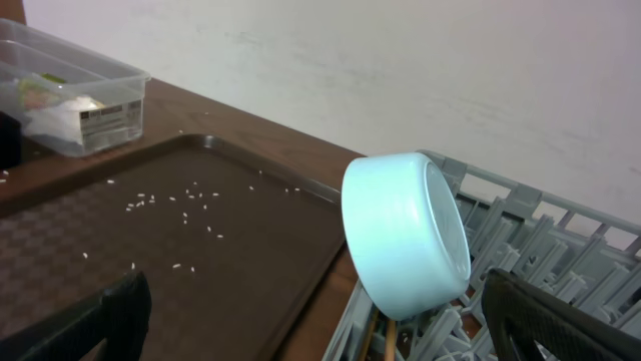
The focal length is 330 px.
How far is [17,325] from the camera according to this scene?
227 millimetres

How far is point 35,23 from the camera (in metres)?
0.82

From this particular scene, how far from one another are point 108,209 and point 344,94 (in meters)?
0.42

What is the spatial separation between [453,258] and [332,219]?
0.24m

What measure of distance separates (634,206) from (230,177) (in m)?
0.62

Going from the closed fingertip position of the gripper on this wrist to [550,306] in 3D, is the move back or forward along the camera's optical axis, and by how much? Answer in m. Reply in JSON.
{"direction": "back", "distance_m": 0.025}

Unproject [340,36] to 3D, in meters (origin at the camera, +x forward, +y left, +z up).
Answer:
(0.566, -0.040, 0.248)

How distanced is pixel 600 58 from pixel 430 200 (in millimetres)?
462

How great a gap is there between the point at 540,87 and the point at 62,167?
0.67 metres

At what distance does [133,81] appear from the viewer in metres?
0.43

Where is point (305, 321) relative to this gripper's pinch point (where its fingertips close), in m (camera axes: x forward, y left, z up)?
(0.189, 0.010, -0.090)

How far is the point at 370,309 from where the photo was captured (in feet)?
0.62

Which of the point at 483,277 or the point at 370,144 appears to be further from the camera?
the point at 370,144

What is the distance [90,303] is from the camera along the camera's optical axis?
72mm

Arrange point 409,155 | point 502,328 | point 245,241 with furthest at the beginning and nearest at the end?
1. point 245,241
2. point 409,155
3. point 502,328

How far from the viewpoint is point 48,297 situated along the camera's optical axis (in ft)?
0.81

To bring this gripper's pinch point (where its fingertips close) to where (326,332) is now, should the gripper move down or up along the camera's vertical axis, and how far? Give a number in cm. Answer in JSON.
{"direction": "down", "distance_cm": 9.7}

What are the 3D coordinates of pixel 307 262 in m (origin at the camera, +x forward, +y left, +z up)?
(0.346, 0.010, -0.088)

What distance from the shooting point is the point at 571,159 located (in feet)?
1.68

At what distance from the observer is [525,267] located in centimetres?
39.5

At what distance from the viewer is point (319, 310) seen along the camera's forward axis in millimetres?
296

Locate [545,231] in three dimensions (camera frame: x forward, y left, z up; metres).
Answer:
(0.399, -0.282, -0.065)

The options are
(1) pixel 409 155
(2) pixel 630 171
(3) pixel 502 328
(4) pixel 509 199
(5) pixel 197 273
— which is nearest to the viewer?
(3) pixel 502 328

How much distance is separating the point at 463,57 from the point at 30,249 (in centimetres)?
59.1

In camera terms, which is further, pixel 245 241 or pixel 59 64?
pixel 59 64

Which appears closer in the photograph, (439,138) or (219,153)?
(219,153)

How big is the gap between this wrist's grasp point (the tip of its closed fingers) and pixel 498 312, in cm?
4.8
